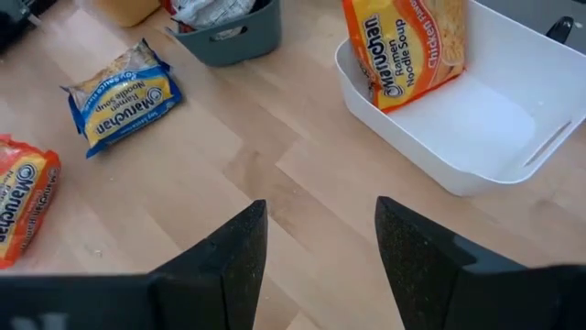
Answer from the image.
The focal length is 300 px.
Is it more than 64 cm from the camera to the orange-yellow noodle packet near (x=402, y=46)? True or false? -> False
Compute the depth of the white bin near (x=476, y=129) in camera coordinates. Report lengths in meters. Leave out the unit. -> 0.319
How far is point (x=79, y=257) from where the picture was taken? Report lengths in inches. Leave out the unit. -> 13.9
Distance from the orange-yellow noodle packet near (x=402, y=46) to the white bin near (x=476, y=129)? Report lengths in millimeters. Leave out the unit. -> 123
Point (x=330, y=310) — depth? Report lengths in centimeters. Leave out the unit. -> 28.5
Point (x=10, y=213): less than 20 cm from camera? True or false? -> False
